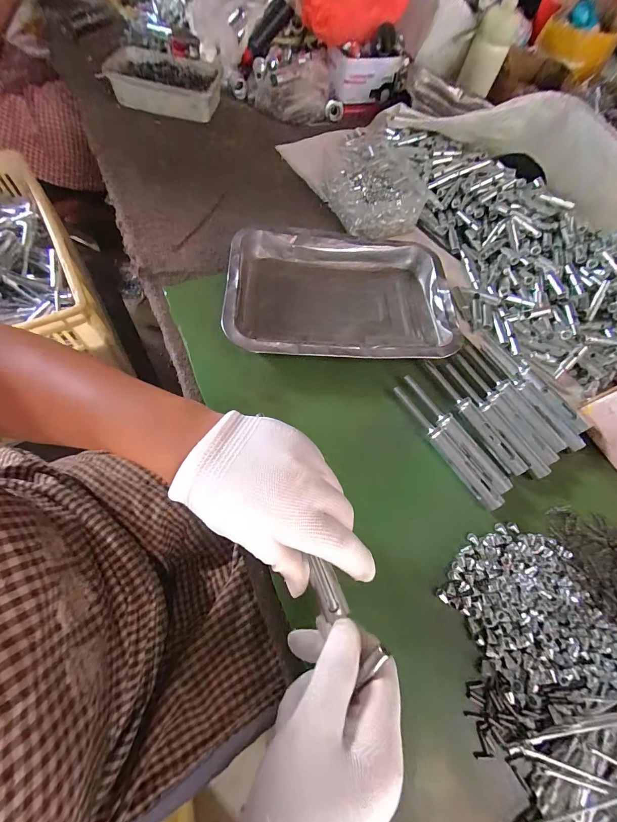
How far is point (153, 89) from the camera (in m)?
0.557
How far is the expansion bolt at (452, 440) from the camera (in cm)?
31.6
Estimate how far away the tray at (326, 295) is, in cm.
38.0
